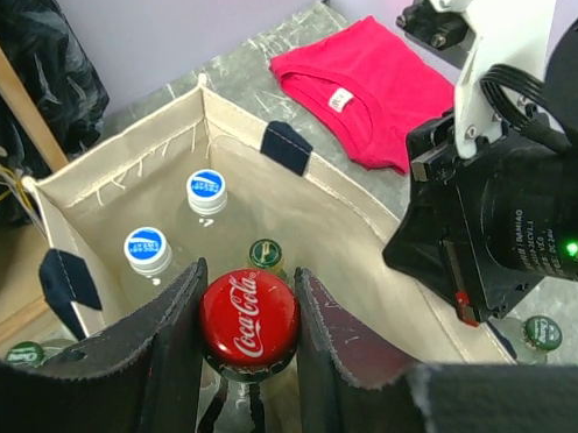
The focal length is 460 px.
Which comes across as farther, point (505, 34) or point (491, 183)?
point (491, 183)

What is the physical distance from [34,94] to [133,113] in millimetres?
190

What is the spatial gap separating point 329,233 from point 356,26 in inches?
20.35

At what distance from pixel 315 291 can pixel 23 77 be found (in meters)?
0.468

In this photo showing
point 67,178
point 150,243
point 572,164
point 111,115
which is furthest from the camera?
point 111,115

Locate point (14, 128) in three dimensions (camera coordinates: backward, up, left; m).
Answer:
(-0.497, 0.099, 0.307)

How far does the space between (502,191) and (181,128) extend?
0.761ft

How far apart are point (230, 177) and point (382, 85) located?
0.386 metres

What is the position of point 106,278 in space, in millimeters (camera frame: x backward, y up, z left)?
(-319, -44, 130)

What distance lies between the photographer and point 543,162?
7.45 inches

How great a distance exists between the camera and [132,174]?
330mm

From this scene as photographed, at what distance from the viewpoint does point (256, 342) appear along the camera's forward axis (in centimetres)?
8.5

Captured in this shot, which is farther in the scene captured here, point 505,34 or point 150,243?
point 150,243

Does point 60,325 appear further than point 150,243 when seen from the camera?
Yes

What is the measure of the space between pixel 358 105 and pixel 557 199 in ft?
1.685

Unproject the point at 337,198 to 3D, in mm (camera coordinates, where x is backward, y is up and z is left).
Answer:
(-328, 13, -34)

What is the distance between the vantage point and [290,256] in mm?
427

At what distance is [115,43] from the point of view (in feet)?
1.909

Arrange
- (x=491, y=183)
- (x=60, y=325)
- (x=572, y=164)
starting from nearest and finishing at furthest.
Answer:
1. (x=572, y=164)
2. (x=491, y=183)
3. (x=60, y=325)

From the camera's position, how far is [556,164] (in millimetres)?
184

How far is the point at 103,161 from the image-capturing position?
1.011 feet

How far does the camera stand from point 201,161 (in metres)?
0.380

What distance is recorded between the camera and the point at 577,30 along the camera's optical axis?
0.121 metres
